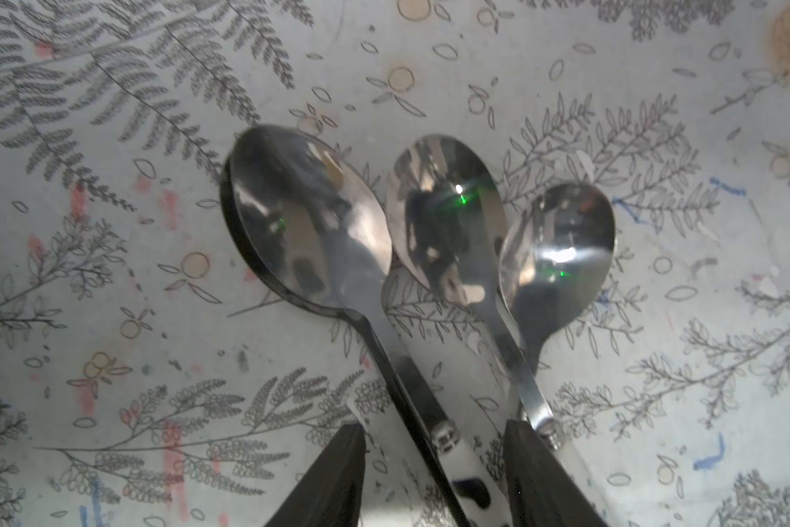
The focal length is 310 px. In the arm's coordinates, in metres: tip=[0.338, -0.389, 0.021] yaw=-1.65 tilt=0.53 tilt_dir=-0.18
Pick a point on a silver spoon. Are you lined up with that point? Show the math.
Silver spoon: pixel (556, 259)
Where the gripper would land: (430, 435)
Gap right in the image ≈ 0.037 m
Gap up in the image ≈ 0.050 m
Image right, in the arm's axes = (cos(yaw), sin(yaw)) = (cos(-1.65), sin(-1.65)) = (-0.079, -0.997)
Image up, in the arm's axes = (-sin(yaw), cos(yaw)) = (0.997, -0.079)
Move = gap right · image right + gap up · image up = 0.037 · (-0.079, -0.997) + 0.050 · (0.997, -0.079) = (0.047, -0.041) m
New position = tip + move = (0.338, -0.389) + (0.047, -0.041) = (0.385, -0.430) m
Length of the move = √(0.047² + (-0.041)²) = 0.062 m
Lined up (within 0.02 m)? 0.062 ≥ 0.02, so no
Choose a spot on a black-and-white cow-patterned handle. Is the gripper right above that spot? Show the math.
Black-and-white cow-patterned handle: pixel (478, 494)
Where the gripper would land: (430, 435)
Gap right in the image ≈ 0.013 m
Gap up in the image ≈ -0.013 m
Image right, in the arm's axes = (cos(yaw), sin(yaw)) = (cos(-1.65), sin(-1.65)) = (-0.079, -0.997)
Image up, in the arm's axes = (-sin(yaw), cos(yaw)) = (0.997, -0.079)
Move = gap right · image right + gap up · image up = 0.013 · (-0.079, -0.997) + (-0.013) · (0.997, -0.079) = (-0.014, -0.012) m
New position = tip + move = (0.338, -0.389) + (-0.014, -0.012) = (0.324, -0.401) m
Length of the move = √((-0.014)² + (-0.012)²) = 0.018 m
Lined up (within 0.02 m)? 0.018 < 0.02, so yes
